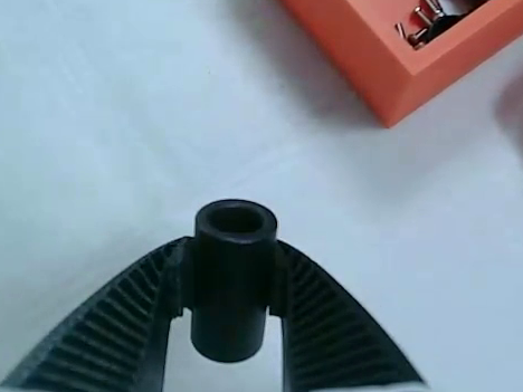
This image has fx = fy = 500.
> What is the true length of the black sleeve, not its size in pixels? No need to be exact.
approximately 4 cm
> need width of the black sleeve
No need to be exact.
approximately 2 cm
> distance camera the counter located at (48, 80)
No need to be exact.
approximately 22 cm
> distance from camera to the orange tray? No need to be exact.
approximately 18 cm
